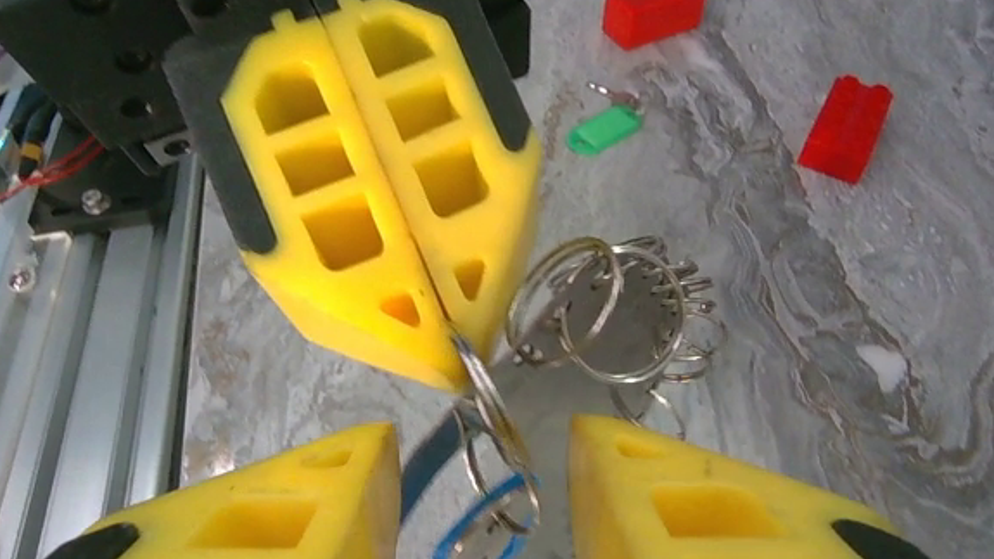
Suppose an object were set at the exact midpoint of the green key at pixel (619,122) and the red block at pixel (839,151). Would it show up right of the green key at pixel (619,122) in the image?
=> yes
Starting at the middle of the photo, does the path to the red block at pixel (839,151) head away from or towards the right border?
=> towards
